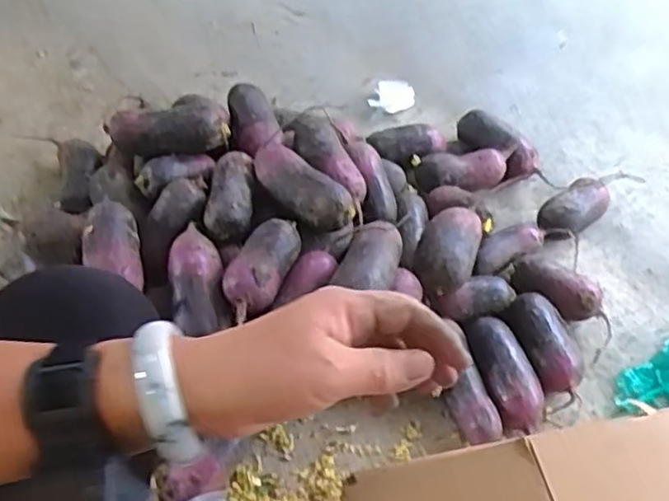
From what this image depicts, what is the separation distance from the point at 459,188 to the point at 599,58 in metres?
0.436

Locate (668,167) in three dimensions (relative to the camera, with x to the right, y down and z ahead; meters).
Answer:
(0.532, -0.132, 1.053)

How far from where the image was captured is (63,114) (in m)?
1.106

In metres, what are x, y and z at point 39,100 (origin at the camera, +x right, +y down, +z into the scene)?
(-0.505, -0.256, 1.132)

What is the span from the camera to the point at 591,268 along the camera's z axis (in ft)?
3.114

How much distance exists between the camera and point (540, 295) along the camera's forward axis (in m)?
0.848

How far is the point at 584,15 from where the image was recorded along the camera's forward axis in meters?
1.229

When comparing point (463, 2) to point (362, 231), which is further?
point (463, 2)

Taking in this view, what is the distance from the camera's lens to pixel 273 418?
0.316m

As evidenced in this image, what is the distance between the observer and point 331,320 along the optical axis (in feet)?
1.058

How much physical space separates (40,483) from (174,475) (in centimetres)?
42.3

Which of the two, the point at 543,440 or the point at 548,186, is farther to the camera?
the point at 548,186

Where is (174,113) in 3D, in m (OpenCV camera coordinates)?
(-0.204, -0.175, 0.844)

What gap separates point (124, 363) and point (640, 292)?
809mm

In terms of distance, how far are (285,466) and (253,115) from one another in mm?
455

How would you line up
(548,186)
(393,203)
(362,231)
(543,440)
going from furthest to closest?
(548,186), (393,203), (362,231), (543,440)

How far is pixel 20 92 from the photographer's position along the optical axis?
1153mm

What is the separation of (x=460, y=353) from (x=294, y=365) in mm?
95

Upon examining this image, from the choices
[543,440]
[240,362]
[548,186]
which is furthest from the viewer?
[548,186]

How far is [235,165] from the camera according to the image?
83.6cm

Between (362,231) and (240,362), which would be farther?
(362,231)

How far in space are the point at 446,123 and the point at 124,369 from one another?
853mm

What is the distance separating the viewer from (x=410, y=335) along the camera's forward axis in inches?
13.37
